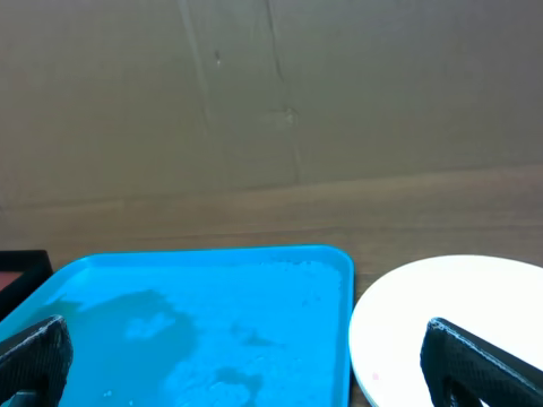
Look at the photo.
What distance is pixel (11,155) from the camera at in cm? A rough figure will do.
82 cm
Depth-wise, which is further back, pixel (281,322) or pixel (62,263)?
Pixel (62,263)
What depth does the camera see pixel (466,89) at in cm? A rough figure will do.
53 cm
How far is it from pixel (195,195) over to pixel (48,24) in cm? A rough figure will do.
42 cm
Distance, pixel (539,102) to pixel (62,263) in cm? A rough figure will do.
73 cm
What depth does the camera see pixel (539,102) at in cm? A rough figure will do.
51 cm
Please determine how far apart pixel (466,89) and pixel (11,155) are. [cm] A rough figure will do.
94 cm
